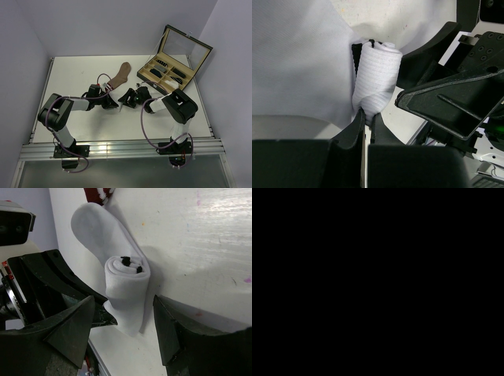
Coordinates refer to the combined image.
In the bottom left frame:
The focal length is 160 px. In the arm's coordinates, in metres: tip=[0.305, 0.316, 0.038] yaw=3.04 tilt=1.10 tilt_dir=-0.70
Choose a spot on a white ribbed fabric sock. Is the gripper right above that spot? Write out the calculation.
White ribbed fabric sock: at (126, 282)
Where the gripper would land: (126, 299)
Offset right in the image ≈ 0.008 m
Offset up in the image ≈ 0.022 m
Image right, in the arm's axes = (cos(yaw), sin(yaw)) = (cos(3.04), sin(3.04)) = (-0.995, 0.101)
Image up, in the arm's axes = (-sin(yaw), cos(yaw)) = (-0.101, -0.995)
Move = offset right × image right + offset up × image up = 0.008 × (-0.995, 0.101) + 0.022 × (-0.101, -0.995) = (-0.010, -0.021) m
New position = tip + move = (0.305, 0.316) + (-0.010, -0.021) = (0.295, 0.295) m
Length of the move = √((-0.010)² + (-0.021)²) = 0.023 m
Lined up (within 0.02 m)? 0.023 ≥ 0.02, so no
